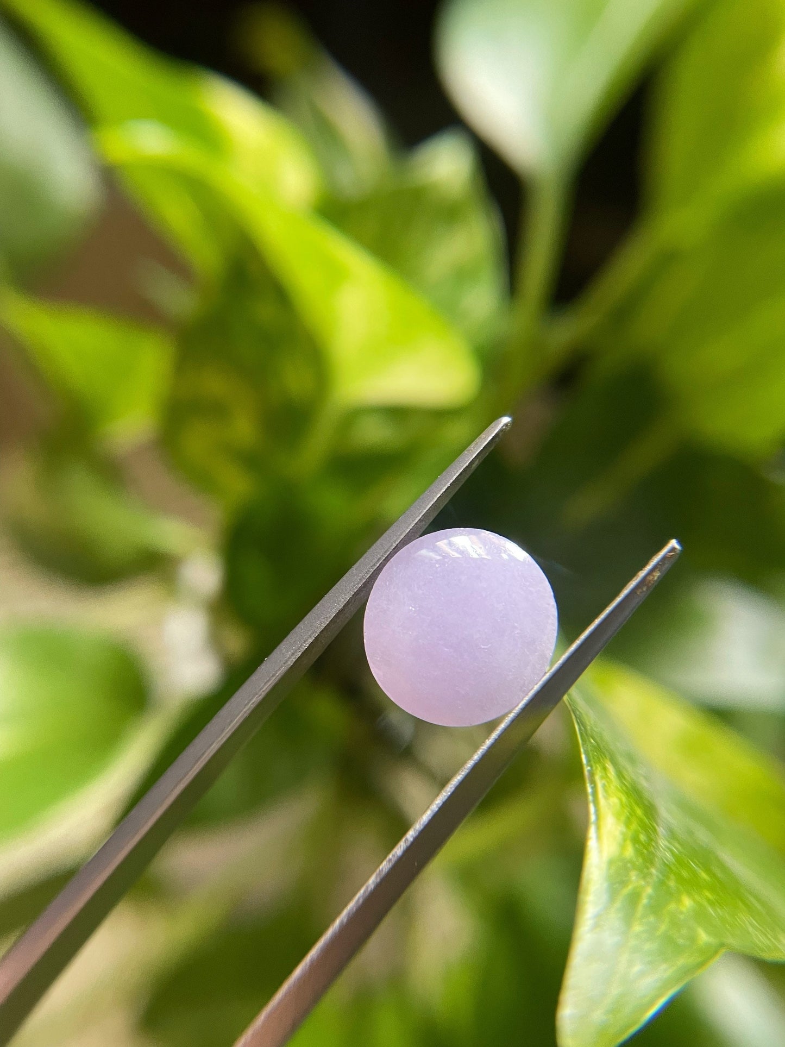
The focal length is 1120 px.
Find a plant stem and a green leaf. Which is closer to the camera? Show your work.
Plant stem: pixel (534, 284), depth ~ 19.8 cm
Green leaf: pixel (330, 290), depth ~ 14.7 cm
Depths: 14.7 < 19.8
Closer to the camera: green leaf
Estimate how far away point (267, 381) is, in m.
0.178
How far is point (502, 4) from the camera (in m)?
0.202
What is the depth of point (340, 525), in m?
0.169
